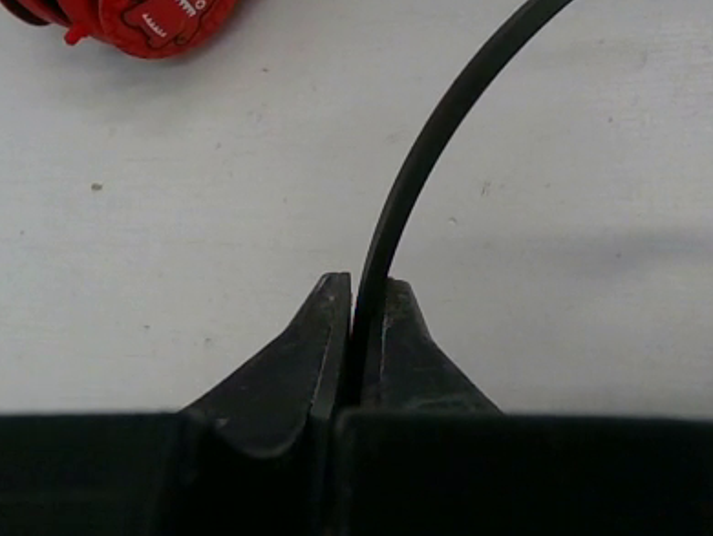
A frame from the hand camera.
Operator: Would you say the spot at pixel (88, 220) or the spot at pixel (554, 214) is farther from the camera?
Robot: spot at pixel (88, 220)
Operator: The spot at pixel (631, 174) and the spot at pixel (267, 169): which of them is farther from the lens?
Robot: spot at pixel (267, 169)
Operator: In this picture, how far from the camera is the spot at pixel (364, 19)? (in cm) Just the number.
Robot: 33.2
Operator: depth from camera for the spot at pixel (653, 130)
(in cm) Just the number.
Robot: 28.0
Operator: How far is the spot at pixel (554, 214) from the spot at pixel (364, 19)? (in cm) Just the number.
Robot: 13.0
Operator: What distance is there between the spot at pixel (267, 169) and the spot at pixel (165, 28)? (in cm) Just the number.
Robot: 7.7
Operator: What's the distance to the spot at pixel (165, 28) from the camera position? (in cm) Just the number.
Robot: 31.6
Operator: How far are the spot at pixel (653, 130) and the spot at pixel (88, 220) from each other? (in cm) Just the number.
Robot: 27.3
